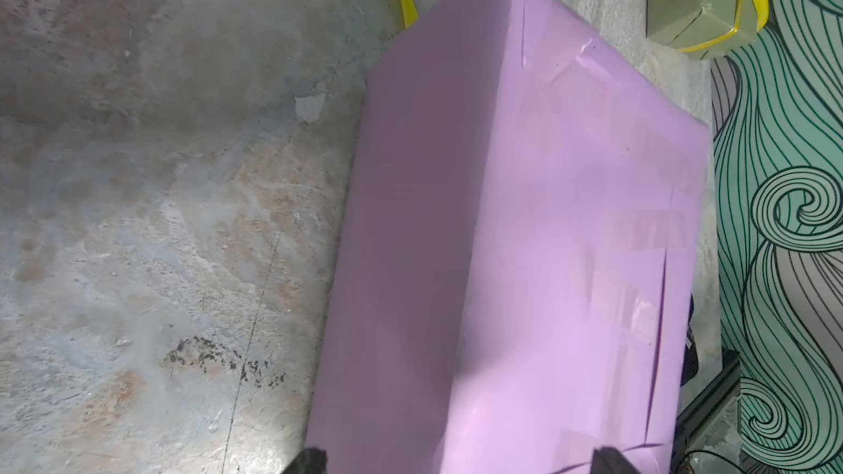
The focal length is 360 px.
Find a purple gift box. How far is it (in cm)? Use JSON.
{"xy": [507, 260], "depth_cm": 12.4}
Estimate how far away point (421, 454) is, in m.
0.121
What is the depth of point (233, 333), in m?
0.195
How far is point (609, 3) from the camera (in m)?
0.371
